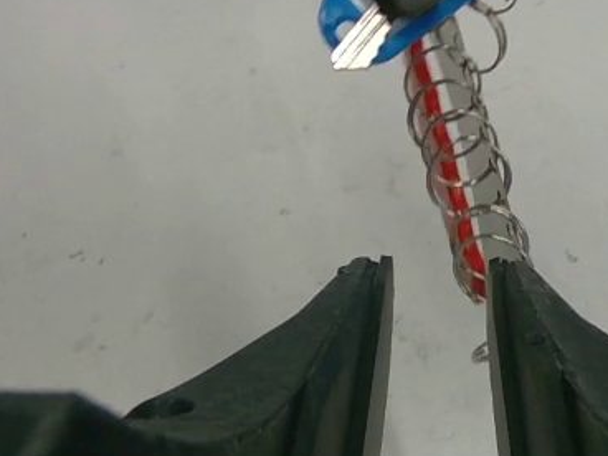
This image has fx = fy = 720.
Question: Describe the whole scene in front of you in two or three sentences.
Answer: My dark gripper fingers reach in from the bottom over a pale, speckled surface. Towards the upper right lies a grey strip with a red stripe, with a loose silvery wire coil along it. At the top edge, partly out of view, is a shiny blue item with a metallic piece and something black on it.

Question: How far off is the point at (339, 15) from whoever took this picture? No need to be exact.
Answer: 17 centimeters

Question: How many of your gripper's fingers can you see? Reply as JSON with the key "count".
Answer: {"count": 2}

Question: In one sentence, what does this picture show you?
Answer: It shows a coiled silvery wire along a red and grey strip, near a partly visible blue item with a metallic piece, on a light speckled surface with my gripper in the foreground.

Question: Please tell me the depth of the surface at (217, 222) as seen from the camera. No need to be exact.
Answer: 50 centimeters

